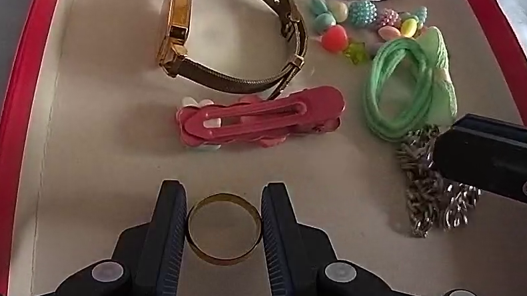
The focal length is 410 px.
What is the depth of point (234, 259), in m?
0.120
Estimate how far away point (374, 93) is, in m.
0.154
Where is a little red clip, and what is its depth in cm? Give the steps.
Location: (313, 111)
Edge pixels: (180, 130), (343, 110)
Span in the image = sqrt((343 - 180)^2 + (130 - 110)^2) = 164 px
Real span: about 5.7 cm
Depth = focal length * real span / span in the image = 410 * 5.7 / 164 = 14.2 cm
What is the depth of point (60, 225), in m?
0.117
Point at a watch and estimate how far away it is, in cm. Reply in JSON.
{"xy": [172, 57], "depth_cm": 13.9}
